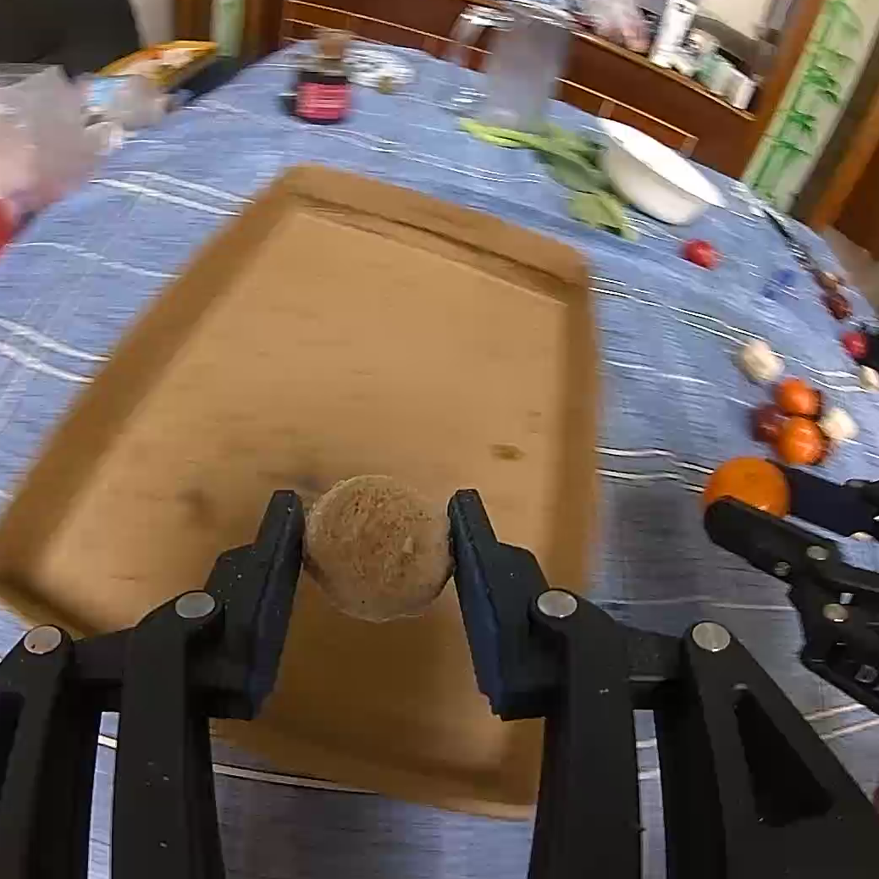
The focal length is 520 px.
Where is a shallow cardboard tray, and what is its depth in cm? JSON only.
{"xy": [345, 323], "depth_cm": 27.9}
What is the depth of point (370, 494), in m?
0.10
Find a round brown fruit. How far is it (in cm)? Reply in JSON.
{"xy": [379, 552], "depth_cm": 9.7}
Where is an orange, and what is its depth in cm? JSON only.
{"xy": [748, 486], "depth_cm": 14.8}
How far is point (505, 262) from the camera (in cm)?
32.4
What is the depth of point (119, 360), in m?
0.20
